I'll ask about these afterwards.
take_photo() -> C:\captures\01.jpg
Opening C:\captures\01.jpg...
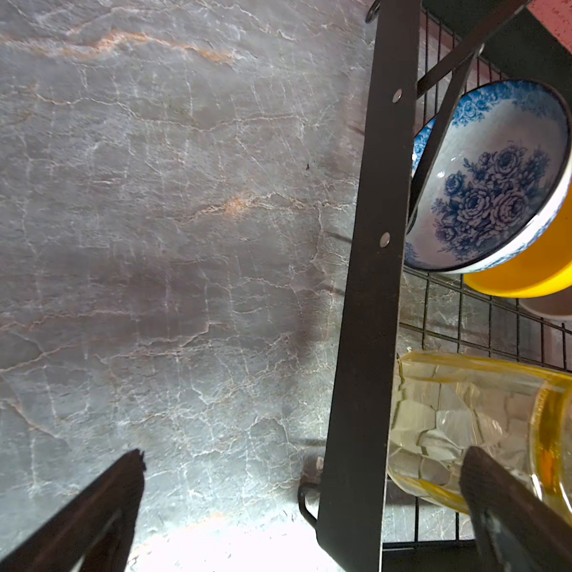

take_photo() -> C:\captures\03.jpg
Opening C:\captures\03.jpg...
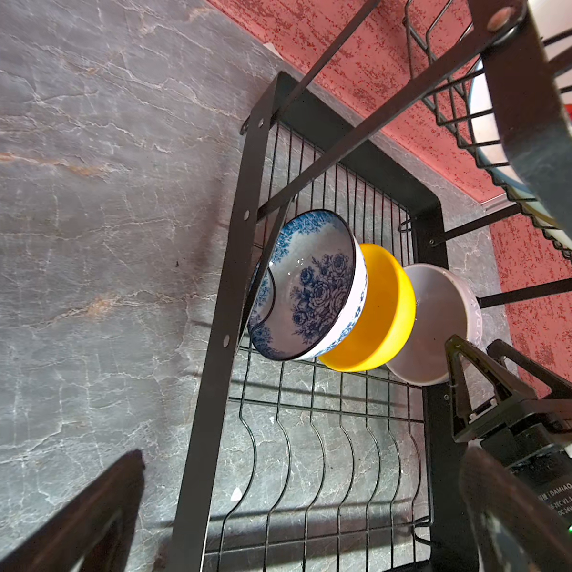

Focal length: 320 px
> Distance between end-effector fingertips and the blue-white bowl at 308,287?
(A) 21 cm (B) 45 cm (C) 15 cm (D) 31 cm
A
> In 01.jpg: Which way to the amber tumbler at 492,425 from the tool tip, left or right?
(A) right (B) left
A
